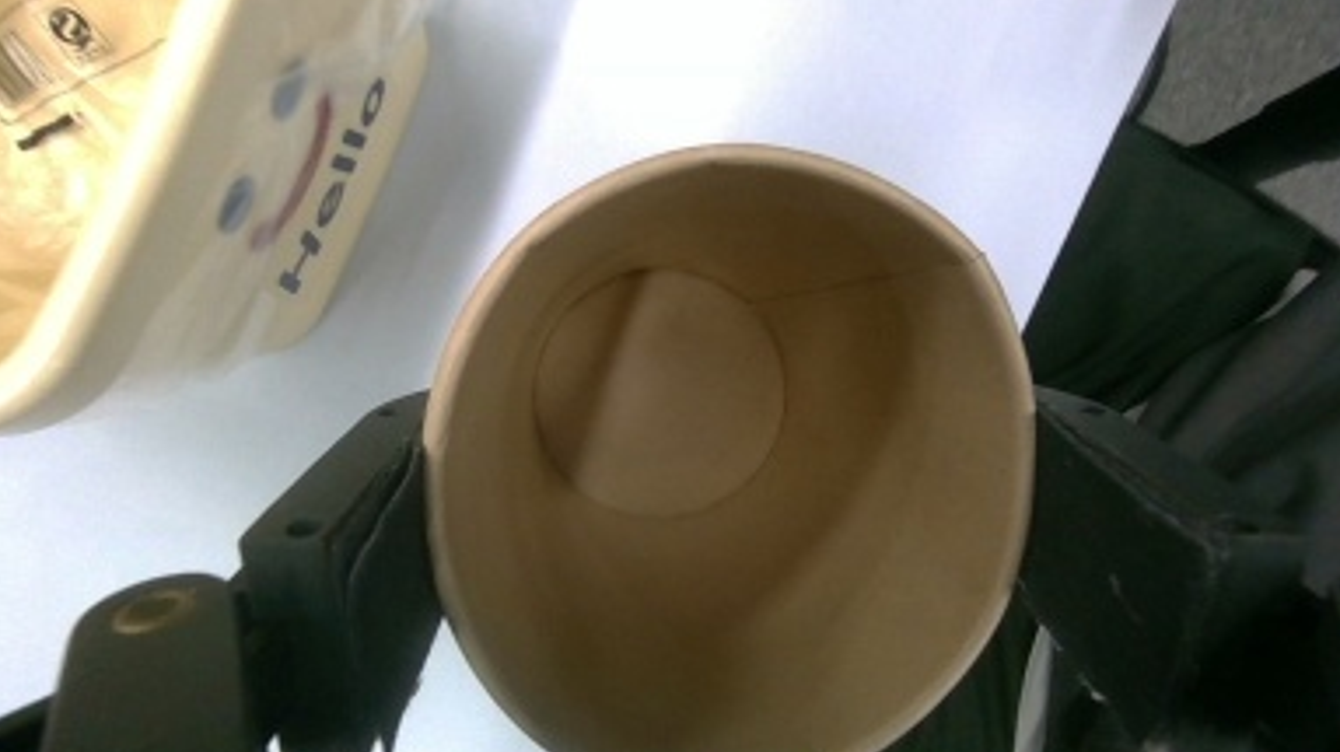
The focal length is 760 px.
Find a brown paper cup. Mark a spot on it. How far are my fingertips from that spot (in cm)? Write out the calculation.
Where the fingertips would meet: at (727, 428), depth ≈ 11.2 cm
Brown paper cup: at (729, 466), depth ≈ 16.3 cm
Forward = object depth - fingertip depth = 16.3 - 11.2 = 5.1 cm
Right of the fingertips ≈ 0.5 cm
Down from the fingertips ≈ 1.1 cm
Straight-line distance = sqrt(forward^2 + right^2 + down^2) = sqrt(5.1^2 + 0.5^2 + 1.1^2) = 5.2 cm
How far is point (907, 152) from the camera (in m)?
0.289
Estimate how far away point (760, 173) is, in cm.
7.5
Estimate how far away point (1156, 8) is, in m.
0.295
